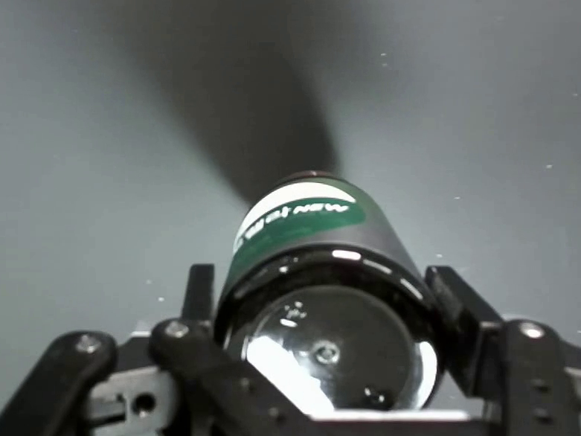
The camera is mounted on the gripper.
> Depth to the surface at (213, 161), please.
28.5 centimetres.
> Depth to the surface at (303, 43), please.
26.9 centimetres.
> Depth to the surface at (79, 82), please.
26.3 centimetres.
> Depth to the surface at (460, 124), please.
29.3 centimetres.
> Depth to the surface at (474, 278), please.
32.6 centimetres.
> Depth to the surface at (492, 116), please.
29.3 centimetres.
